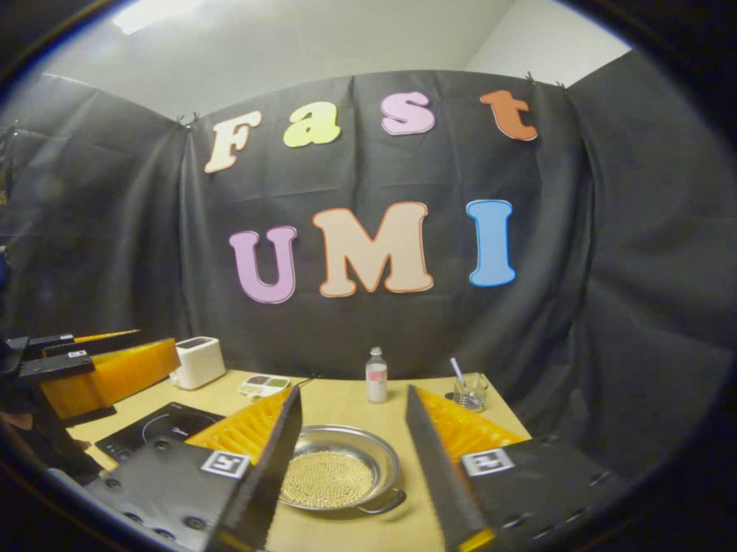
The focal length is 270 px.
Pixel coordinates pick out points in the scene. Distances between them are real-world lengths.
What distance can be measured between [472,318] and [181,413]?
88.8cm

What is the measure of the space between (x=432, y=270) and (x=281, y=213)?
0.54 metres

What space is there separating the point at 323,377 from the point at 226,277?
547 millimetres

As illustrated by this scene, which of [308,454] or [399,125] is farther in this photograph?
[399,125]

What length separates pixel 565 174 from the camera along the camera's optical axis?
714mm

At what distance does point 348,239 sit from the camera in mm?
821

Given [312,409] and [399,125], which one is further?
[399,125]

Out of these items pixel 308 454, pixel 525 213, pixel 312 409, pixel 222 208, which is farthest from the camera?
pixel 222 208

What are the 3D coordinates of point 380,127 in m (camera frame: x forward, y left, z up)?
(0.776, -0.047, 0.570)

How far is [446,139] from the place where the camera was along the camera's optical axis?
75.7 cm

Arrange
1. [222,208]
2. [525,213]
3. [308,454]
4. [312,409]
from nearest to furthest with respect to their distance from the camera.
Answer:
[308,454] < [312,409] < [525,213] < [222,208]

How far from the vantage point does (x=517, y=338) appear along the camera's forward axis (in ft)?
2.60

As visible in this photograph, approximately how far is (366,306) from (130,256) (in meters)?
0.86

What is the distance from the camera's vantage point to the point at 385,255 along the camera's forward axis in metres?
0.81

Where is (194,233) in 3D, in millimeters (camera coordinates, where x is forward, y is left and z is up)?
(886, 687, 194)

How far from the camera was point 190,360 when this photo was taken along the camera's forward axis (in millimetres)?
647

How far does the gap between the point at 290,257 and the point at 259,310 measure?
24.7 cm

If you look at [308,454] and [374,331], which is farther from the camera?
[374,331]

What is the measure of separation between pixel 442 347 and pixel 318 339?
0.42 m

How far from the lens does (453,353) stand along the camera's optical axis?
82.5 centimetres

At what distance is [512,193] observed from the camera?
0.75 metres

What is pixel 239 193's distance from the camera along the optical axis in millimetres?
849

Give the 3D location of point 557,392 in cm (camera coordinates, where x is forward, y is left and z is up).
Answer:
(78.0, -77.8, -52.7)
